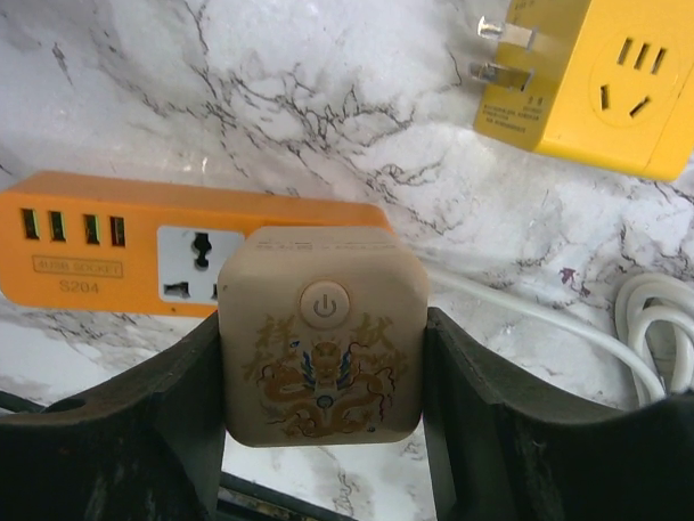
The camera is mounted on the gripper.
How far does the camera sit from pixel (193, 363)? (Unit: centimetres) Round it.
Approx. 10 centimetres.
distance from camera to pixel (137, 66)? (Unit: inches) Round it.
Approx. 7 inches.
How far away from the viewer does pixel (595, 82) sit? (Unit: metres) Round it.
Approx. 0.14 metres.
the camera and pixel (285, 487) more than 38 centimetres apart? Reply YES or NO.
NO.
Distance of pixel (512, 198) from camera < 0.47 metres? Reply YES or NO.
YES.
